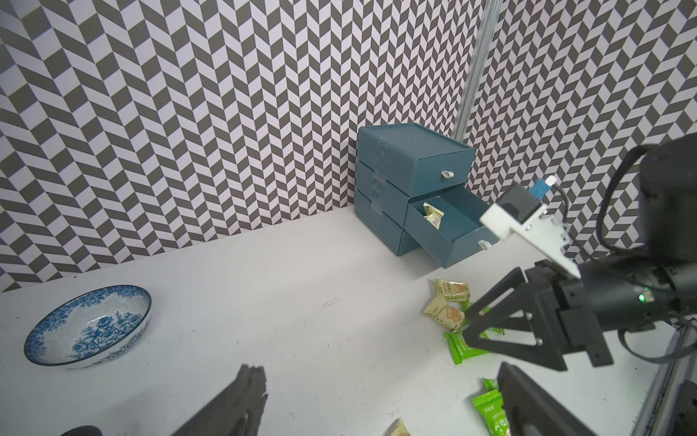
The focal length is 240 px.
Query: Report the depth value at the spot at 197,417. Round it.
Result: Roughly 7 cm from the viewpoint.
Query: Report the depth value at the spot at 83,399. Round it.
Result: Roughly 32 cm from the viewpoint.
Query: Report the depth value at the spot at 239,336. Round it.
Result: Roughly 40 cm from the viewpoint.
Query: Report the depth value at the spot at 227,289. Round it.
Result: Roughly 47 cm from the viewpoint.
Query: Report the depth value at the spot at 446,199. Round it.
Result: Roughly 65 cm from the viewpoint.
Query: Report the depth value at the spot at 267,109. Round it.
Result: Roughly 52 cm from the viewpoint.
